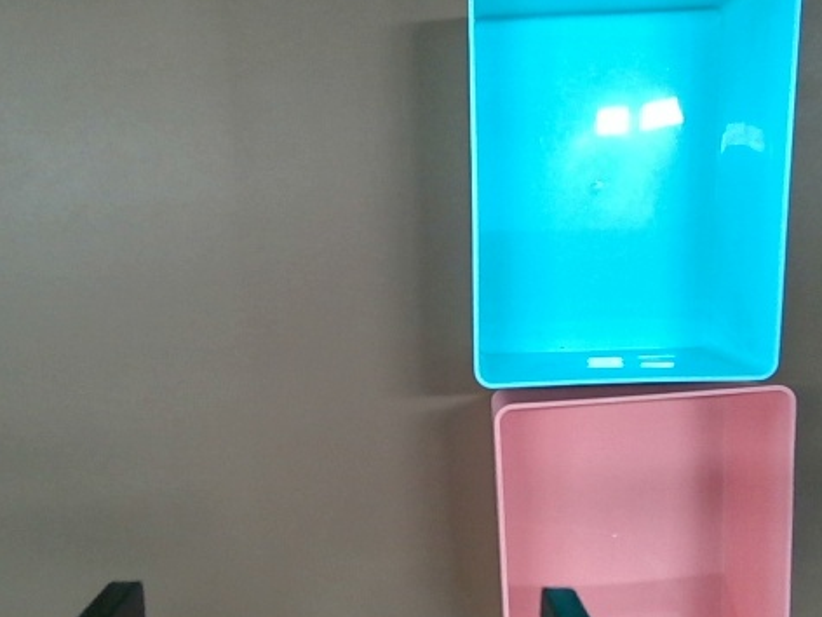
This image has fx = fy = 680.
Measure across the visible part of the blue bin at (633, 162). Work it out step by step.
Actual size ≈ 25.0 cm
Edge pixels: (471, 169), (790, 163)
Size in the image = √((790 − 471)² + (169 − 163)²) = 319 px
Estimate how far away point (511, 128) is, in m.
0.60
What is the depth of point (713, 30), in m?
0.58
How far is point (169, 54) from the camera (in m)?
0.59
